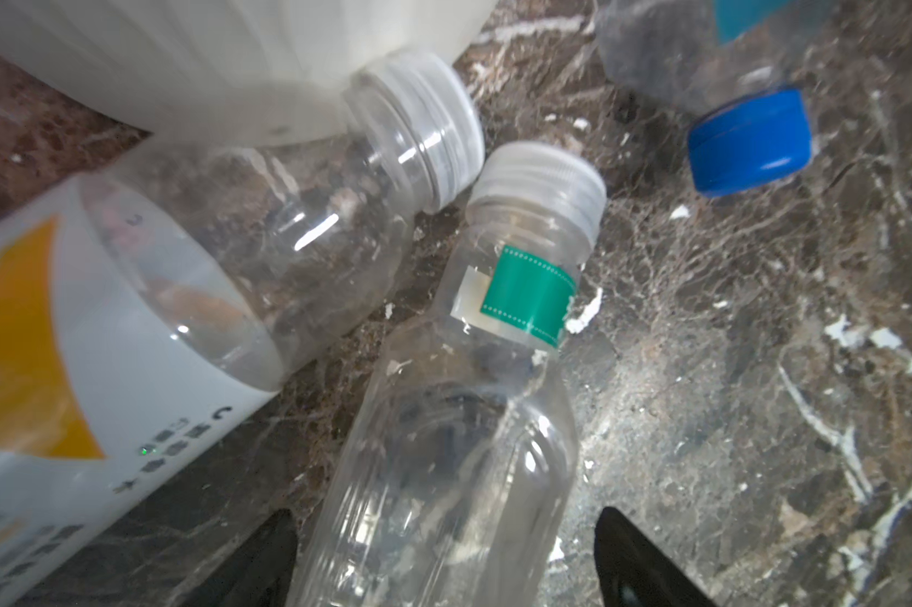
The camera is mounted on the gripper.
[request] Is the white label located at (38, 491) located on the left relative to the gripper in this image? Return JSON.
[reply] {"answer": true}
